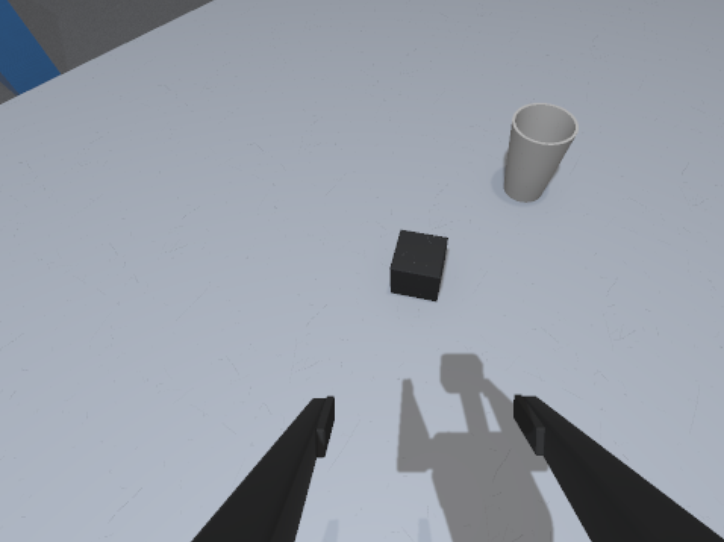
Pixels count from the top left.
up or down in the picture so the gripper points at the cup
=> Go up.
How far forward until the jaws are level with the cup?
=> Around 31.3 centimetres to go.
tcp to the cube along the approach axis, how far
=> It's 26.7 centimetres.
